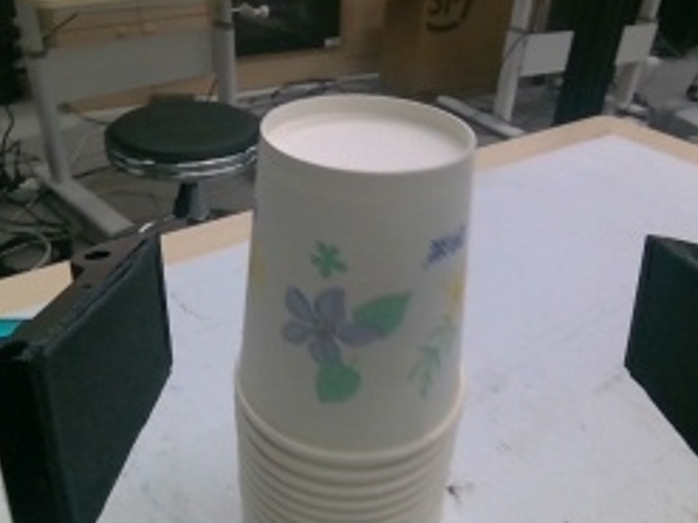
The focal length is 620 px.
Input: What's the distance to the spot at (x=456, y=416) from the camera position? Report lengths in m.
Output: about 0.18 meters
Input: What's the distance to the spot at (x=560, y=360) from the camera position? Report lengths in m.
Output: about 0.37 meters
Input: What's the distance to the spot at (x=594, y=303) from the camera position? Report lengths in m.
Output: about 0.41 meters
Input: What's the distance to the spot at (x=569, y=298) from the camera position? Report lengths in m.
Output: about 0.42 meters
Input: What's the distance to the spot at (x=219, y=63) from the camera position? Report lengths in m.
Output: about 1.93 meters
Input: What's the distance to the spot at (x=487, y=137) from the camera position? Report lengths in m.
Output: about 2.36 meters
